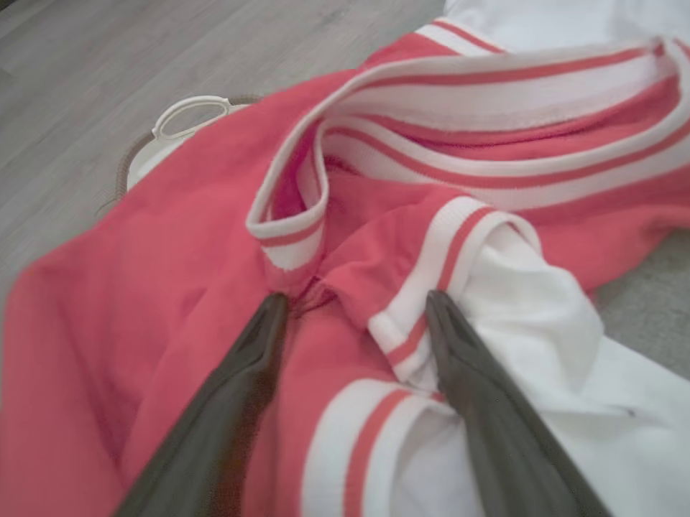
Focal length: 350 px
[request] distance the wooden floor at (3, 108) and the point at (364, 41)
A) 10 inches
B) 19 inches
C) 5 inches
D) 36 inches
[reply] D
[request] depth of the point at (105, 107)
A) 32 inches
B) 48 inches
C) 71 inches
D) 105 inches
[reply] A
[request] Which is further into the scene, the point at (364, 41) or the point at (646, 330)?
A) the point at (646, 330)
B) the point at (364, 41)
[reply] B
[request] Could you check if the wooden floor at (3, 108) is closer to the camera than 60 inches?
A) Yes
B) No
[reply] A
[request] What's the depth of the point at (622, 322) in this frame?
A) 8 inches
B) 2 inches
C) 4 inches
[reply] C
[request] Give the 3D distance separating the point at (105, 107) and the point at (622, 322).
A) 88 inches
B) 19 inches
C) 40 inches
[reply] C
